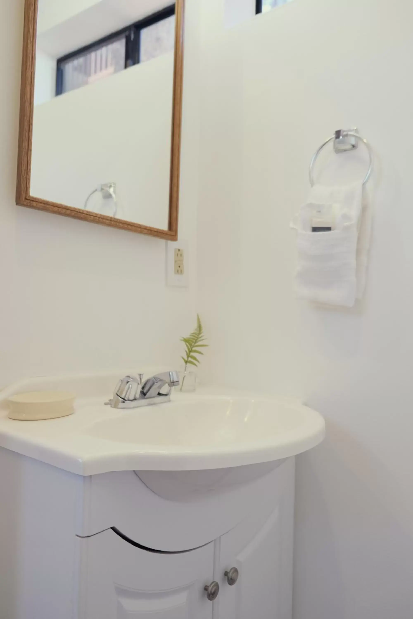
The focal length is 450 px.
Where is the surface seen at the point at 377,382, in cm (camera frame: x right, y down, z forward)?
(39, 17, 103)

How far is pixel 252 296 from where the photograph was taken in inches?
49.3

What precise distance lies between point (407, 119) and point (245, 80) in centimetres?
51

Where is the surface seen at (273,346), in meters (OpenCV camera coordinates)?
(0.18, 0.10, 1.21)

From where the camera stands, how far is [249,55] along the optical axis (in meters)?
1.30

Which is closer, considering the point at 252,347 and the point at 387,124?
the point at 387,124

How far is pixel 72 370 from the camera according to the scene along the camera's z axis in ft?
3.43

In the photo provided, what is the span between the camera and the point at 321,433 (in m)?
0.83

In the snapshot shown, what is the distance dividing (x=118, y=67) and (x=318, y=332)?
0.87 metres

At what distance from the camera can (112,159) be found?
115 cm

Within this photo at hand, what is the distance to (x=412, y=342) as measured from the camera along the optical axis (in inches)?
38.7

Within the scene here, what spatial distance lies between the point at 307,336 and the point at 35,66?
0.87 meters

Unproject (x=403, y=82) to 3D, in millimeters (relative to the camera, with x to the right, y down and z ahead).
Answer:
(449, -520, 1018)

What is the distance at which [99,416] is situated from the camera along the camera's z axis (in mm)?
908

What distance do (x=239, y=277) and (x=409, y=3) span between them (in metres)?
0.76

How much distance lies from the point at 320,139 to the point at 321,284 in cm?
39

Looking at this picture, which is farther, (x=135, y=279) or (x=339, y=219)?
(x=135, y=279)

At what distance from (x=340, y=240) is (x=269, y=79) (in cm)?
56

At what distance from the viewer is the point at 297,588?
1120mm

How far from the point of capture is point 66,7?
1037 mm

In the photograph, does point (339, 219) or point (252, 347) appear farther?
point (252, 347)
